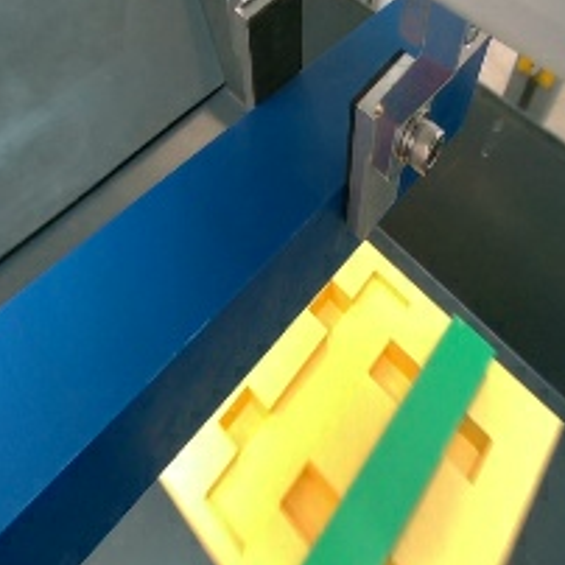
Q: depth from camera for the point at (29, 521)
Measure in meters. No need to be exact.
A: about 0.10m
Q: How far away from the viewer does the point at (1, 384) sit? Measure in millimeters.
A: about 104mm
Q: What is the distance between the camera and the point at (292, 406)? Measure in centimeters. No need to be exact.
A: about 34cm
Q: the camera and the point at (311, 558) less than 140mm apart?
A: no
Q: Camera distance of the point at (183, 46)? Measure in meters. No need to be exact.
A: about 0.53m
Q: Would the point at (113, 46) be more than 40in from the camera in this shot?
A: no
